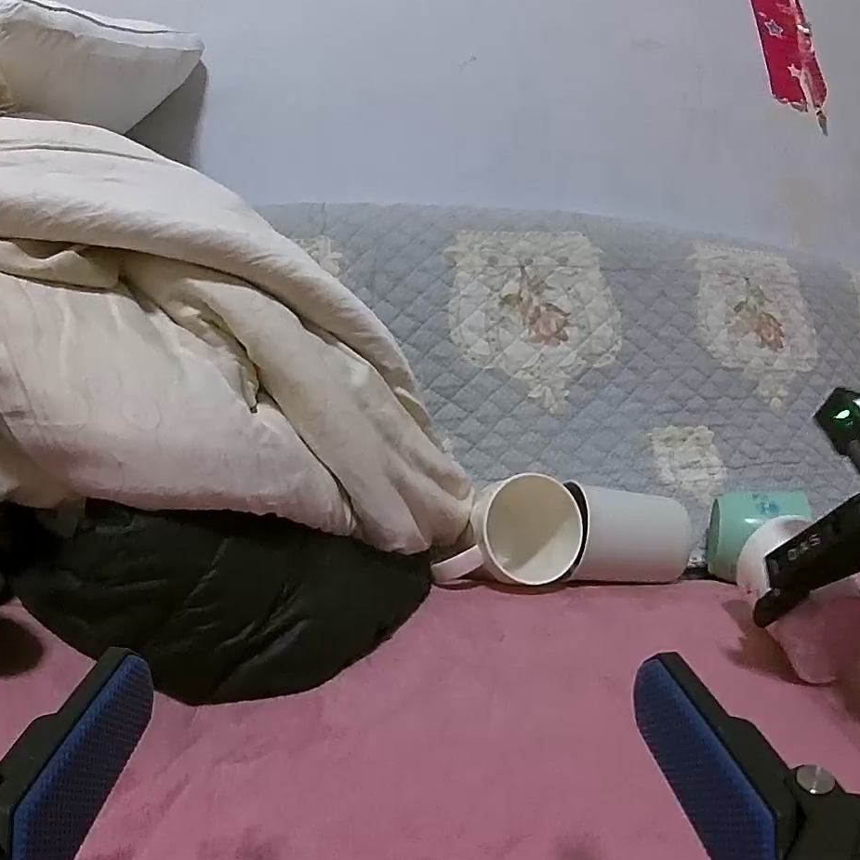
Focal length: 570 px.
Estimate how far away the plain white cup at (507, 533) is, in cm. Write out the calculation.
Actual size ≈ 7.6 cm
Opposite edges: (506, 582), (510, 477)
Apparent size = √((510 − 506)² + (582 − 477)²) = 105 px
Distance from the camera = focal length × actual size / apparent size = 570 × 7.6 / 105 = 41.3 cm
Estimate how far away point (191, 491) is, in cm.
25.4
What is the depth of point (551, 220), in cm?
57.3
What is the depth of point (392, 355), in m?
0.389
